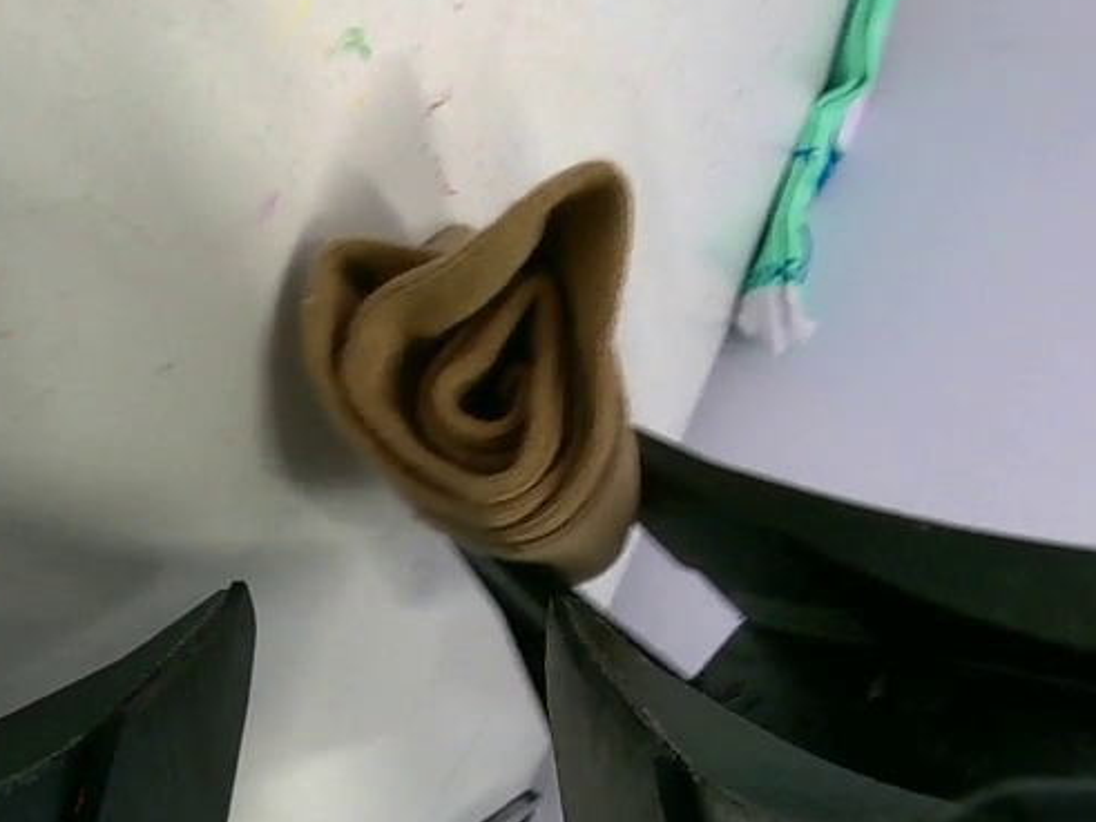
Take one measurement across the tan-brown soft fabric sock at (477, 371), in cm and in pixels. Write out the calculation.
Real size ≈ 4.8 cm
Opposite edges: (310, 376), (618, 368)
Size in the image = √((618 - 310)² + (376 - 368)²) = 308 px
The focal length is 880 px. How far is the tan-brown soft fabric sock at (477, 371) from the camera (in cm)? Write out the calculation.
Depth = focal length × real size / size in the image = 880 × 4.8 / 308 = 13.7 cm
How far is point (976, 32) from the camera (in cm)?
63.9
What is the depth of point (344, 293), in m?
0.14
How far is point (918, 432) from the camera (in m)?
0.61
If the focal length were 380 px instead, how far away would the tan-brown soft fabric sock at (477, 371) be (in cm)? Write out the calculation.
Depth = focal length × real size / size in the image = 380 × 4.8 / 308 = 5.9 cm
